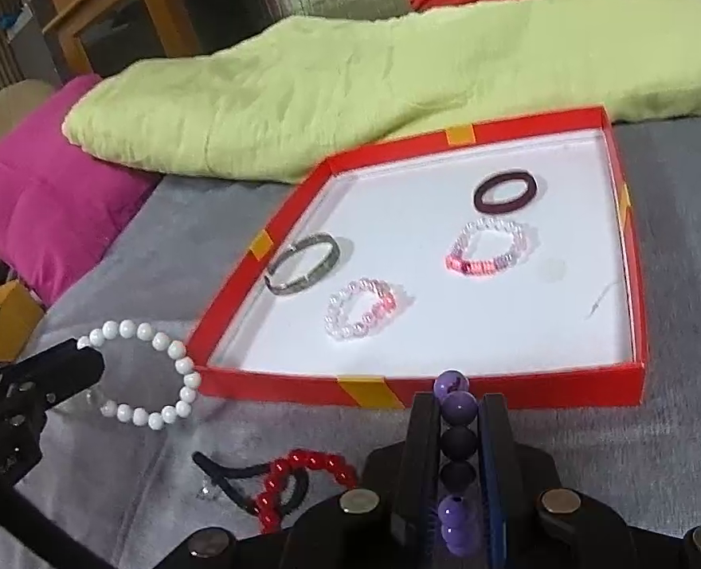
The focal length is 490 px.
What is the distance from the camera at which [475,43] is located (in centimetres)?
45.1

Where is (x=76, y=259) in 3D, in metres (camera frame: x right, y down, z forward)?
(-0.377, -0.031, 0.589)

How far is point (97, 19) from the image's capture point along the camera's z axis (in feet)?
3.120

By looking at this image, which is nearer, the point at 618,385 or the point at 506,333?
the point at 618,385

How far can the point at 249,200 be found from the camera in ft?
1.776

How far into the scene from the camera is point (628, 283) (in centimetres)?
23.1

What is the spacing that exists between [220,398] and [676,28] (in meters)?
0.485

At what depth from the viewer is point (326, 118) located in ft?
1.613

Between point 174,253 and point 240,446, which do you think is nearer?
point 240,446

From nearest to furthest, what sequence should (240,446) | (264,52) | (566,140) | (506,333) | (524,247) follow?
(506,333) → (240,446) → (524,247) → (566,140) → (264,52)

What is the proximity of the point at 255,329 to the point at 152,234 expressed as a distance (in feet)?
1.053

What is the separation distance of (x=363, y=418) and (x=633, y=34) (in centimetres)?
40.7

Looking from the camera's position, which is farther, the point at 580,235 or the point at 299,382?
the point at 580,235

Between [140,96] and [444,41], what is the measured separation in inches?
15.47

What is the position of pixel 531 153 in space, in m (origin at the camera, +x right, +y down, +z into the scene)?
(0.147, -0.109, 0.374)

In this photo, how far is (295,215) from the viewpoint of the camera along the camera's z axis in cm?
43.0

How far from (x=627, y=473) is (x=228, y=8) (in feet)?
3.957

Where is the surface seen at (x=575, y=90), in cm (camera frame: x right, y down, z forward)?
(19.2, -17.4, 37.3)

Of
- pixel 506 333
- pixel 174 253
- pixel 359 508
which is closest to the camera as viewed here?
pixel 359 508

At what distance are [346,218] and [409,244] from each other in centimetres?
8.4

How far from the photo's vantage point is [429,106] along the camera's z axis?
1.471 ft

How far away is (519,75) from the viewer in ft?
1.362

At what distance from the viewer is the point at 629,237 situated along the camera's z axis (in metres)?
0.231
